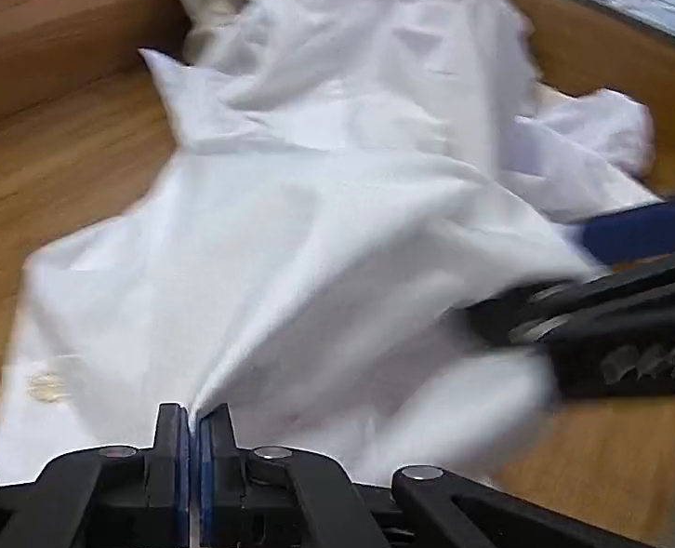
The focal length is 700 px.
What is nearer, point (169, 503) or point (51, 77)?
point (169, 503)

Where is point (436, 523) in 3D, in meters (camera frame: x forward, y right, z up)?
(0.083, 0.013, -0.030)

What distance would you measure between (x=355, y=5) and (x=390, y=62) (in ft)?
0.188

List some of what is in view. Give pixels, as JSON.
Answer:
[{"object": "white garment", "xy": [304, 224]}]

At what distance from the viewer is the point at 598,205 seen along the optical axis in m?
0.577

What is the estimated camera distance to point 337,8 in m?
0.540

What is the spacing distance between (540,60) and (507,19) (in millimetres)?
337

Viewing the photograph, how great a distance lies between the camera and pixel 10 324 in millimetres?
397

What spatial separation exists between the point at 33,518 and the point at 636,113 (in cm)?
69.9

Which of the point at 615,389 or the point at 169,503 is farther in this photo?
the point at 615,389

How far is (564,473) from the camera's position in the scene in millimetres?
385

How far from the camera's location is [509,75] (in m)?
0.502

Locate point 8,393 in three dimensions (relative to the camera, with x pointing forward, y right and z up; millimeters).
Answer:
(340, -171, -65)

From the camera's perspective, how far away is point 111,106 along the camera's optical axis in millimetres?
628

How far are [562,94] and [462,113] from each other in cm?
36.6

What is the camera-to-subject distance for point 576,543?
78 mm

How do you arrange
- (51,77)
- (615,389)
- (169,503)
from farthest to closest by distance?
(51,77) > (615,389) > (169,503)

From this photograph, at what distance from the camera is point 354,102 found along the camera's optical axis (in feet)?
1.759
